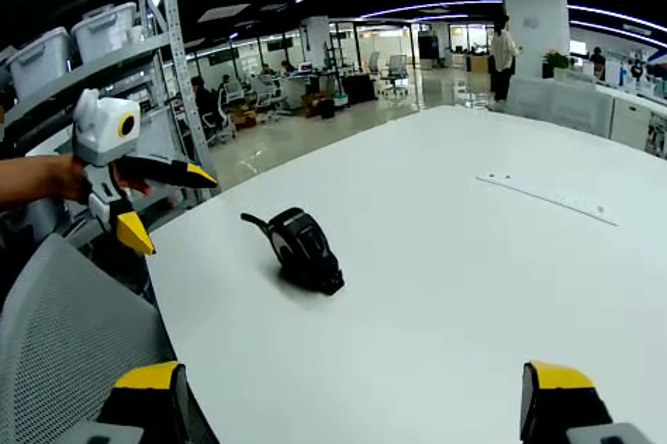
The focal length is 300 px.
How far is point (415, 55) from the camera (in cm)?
527.9
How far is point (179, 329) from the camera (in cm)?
31.5
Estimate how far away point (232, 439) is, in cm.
19.9
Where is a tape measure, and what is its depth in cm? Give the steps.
Position in the image: (303, 255)
Edges: (276, 216), (332, 293)
Size in pixels = √((332 - 276)² + (293 - 216)²) = 95 px
Real size ≈ 11.2 cm
Distance = focal length × real size / size in pixels = 300 × 11.2 / 95 = 35.4 cm
